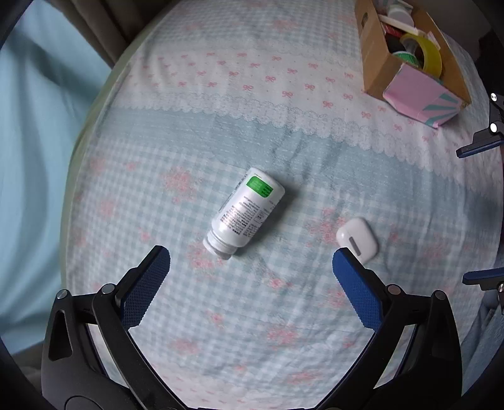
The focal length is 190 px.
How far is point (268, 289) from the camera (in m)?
0.230
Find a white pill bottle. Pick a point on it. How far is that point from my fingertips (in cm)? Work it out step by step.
Where the fingertips would meet: pixel (251, 244), depth ≈ 13.1 cm
White pill bottle: pixel (244, 211), depth ≈ 20.5 cm
Forward = object depth - fingertip depth = 20.5 - 13.1 = 7.4 cm
Right of the fingertips ≈ -0.7 cm
Down from the fingertips ≈ -1.6 cm
Distance = √(forward² + right² + down²) = √(7.4² + (-0.7)² + (-1.6)²) = 7.6 cm
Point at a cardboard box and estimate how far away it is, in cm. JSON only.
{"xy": [378, 60], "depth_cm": 17.1}
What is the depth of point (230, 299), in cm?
23.6
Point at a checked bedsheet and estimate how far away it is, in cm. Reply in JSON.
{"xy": [283, 315], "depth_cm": 22.2}
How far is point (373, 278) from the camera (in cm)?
7.1
